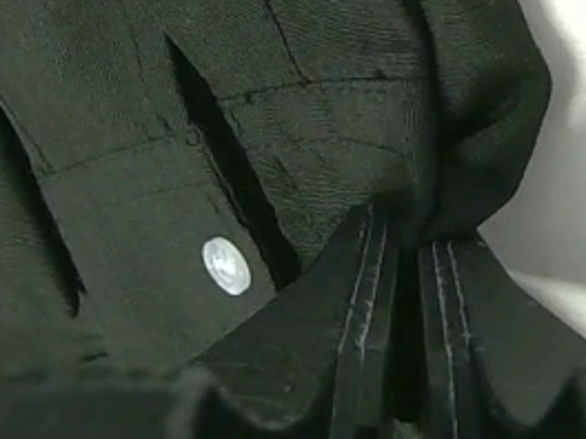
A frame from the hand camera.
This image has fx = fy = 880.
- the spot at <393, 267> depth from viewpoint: 12 centimeters.
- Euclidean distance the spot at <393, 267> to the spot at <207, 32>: 5 centimeters.
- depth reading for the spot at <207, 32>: 14 centimeters.
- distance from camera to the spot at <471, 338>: 9 centimeters.
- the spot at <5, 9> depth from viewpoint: 17 centimeters.
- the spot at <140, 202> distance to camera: 17 centimeters.
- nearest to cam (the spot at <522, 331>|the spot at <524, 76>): The spot at <522, 331>.
